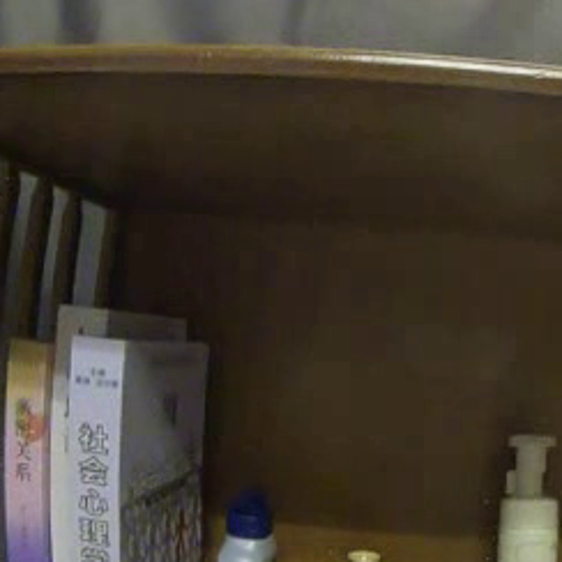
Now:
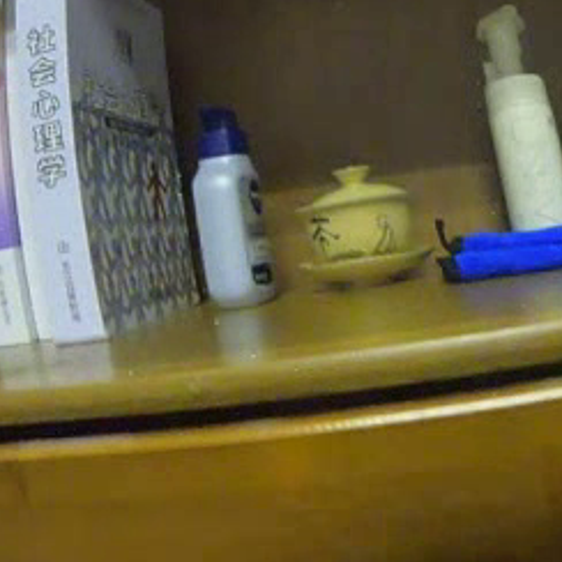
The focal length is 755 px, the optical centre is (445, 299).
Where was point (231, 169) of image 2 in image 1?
[255, 551]
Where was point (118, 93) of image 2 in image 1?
[159, 466]
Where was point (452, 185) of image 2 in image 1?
[452, 557]
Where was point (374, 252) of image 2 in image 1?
out of view
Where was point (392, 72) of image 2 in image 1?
[421, 435]
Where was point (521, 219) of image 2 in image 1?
out of view
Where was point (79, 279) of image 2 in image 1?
out of view
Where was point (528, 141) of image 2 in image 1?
out of view
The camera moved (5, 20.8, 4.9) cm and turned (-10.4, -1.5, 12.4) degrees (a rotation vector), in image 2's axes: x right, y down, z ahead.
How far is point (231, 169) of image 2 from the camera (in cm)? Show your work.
In image 1: (255, 551)
Lens distortion: too large to triangulate
Estimated depth ≈ 42.3 cm
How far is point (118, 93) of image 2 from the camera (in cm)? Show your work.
In image 1: (159, 466)
Lens distortion: too large to triangulate
Estimated depth ≈ 40.1 cm
